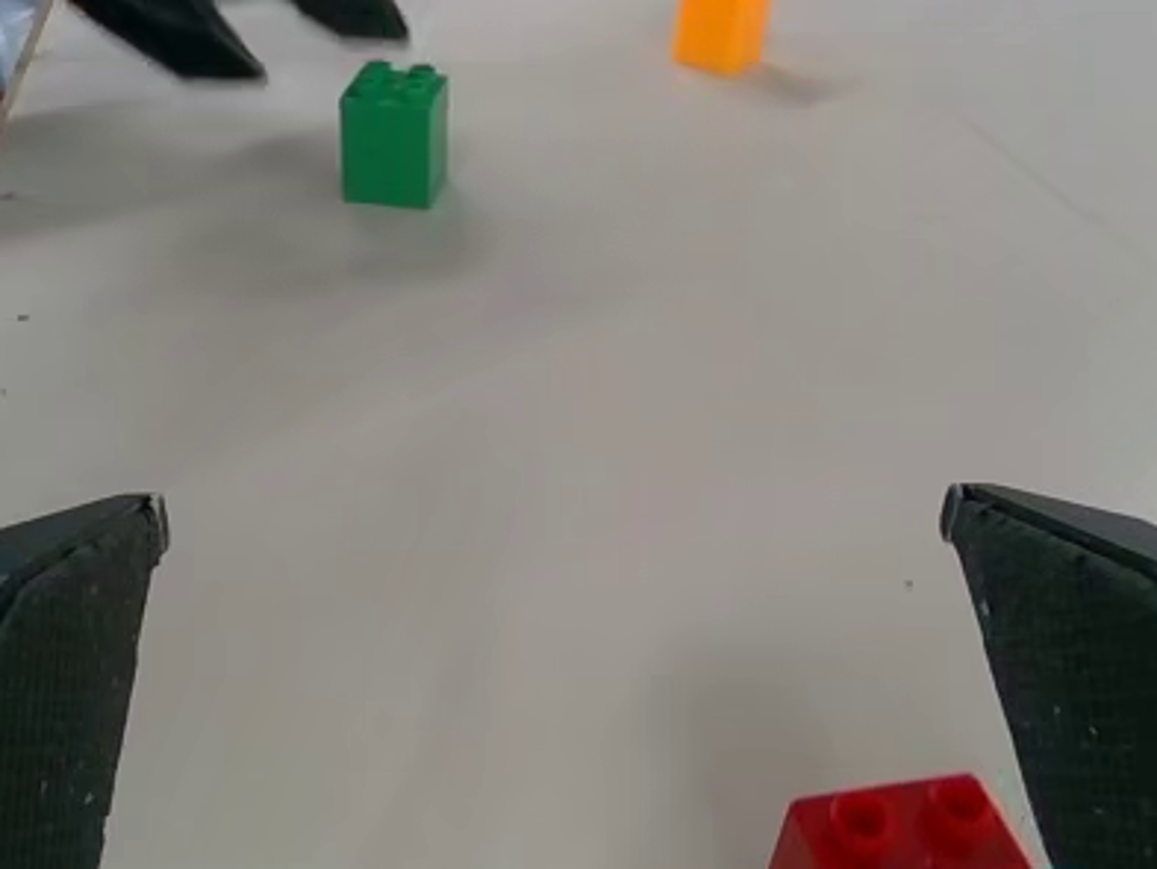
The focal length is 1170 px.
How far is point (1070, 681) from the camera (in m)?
0.084
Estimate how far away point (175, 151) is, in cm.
42.1
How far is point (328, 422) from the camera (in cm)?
29.8
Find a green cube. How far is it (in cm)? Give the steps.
Pixel: (390, 107)
Edges: (394, 69), (394, 204)
Apparent size = 204 - 69 = 135 px
Real size ≈ 4.5 cm
Depth = focal length × real size / apparent size = 1170 × 4.5 / 135 = 39.0 cm
